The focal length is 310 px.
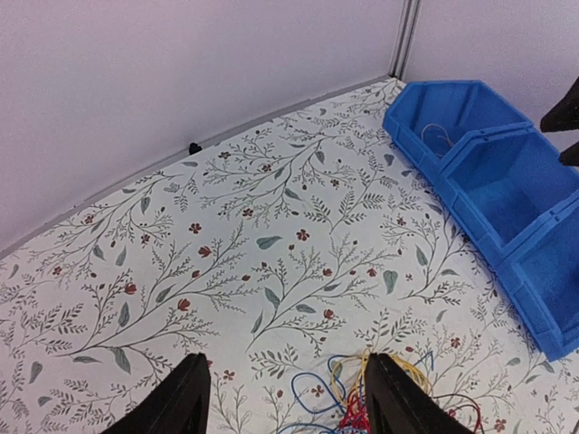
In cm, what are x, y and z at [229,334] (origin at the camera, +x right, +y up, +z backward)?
(-6.2, -13.1, -31.3)

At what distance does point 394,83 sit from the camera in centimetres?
67.5

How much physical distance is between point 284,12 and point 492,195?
18.61 inches

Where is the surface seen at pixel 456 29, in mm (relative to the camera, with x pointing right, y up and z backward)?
(386, 417, -543)

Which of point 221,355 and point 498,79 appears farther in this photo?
point 498,79

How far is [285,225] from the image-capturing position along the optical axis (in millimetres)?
405

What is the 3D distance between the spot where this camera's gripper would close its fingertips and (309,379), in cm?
22.7

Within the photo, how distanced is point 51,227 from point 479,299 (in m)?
0.634

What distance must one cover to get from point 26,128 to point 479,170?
0.666m

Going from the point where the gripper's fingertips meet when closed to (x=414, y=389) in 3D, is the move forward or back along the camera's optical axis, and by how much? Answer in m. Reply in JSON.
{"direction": "back", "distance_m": 0.026}

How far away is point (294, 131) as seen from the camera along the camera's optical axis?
20.89 inches

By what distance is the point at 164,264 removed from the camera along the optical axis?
36.1cm

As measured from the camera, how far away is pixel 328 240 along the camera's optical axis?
393 mm

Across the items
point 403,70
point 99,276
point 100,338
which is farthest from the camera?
point 403,70

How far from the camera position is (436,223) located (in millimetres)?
414

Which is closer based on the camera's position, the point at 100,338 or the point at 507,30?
the point at 100,338

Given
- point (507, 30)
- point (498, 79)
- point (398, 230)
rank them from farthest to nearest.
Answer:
point (498, 79) > point (507, 30) > point (398, 230)

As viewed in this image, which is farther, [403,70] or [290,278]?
[403,70]

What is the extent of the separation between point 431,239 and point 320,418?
0.274 meters

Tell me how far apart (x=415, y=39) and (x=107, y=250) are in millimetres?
798

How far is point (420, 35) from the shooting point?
24.81 inches

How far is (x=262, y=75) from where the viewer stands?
0.512 m

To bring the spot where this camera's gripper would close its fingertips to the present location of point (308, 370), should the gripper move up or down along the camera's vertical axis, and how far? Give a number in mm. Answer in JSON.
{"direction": "down", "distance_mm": 112}

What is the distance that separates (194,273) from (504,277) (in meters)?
0.392

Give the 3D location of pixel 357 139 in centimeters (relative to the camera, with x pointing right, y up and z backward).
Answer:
(12.5, 12.9, -52.3)

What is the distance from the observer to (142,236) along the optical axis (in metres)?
0.385

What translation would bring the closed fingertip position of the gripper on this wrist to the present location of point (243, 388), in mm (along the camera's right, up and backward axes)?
(-44, -126, -183)
